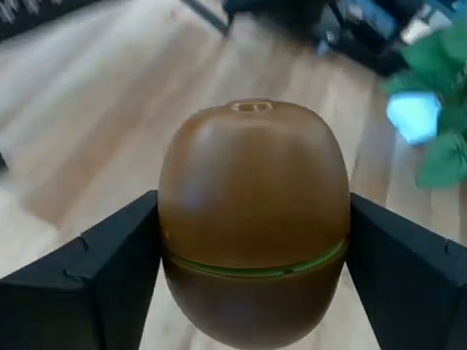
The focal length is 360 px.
**Question:** Given the wrist camera frame, should the end effector be moved up or down to point directly at the brown fruit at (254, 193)? Return JSON.
**Answer:** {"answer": "up"}

